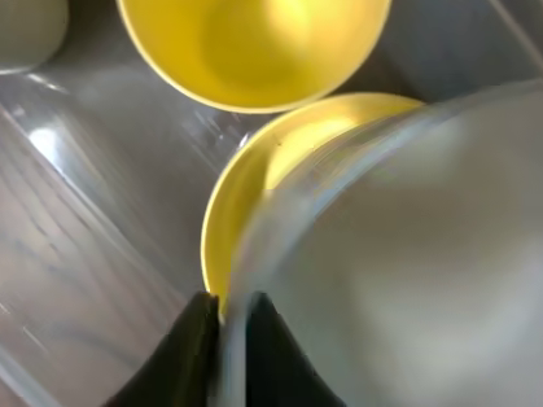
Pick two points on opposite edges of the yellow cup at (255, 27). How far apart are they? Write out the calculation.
True size ≈ 7.1 cm
Edge pixels: (126, 27), (382, 27)
Size in pixels = 382 - 126 = 256 px
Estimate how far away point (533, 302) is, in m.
0.133
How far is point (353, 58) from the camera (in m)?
0.121
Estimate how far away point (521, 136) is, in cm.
12.5
